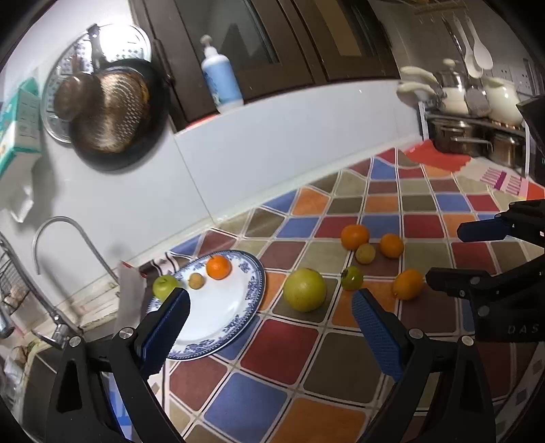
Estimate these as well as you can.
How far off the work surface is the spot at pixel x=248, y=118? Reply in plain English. It's 21.8 centimeters up.
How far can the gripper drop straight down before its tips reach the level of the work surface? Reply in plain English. The tips are 11.1 centimeters up.
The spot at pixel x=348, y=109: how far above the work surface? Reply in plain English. It's 17.4 centimeters up.
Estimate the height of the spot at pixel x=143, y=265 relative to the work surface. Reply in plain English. It's 4.1 centimeters up.
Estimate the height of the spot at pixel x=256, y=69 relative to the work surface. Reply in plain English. It's 33.7 centimeters up.
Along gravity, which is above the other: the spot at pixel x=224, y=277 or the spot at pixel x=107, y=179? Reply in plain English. It's the spot at pixel x=107, y=179.
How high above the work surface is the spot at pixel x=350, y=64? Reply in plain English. It's 31.0 centimeters up.
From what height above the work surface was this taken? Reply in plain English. The camera is at 20.3 centimeters.
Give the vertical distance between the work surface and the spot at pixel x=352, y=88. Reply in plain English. Its height is 22.8 centimeters.
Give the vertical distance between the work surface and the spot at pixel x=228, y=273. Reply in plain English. It's 0.0 centimeters up.
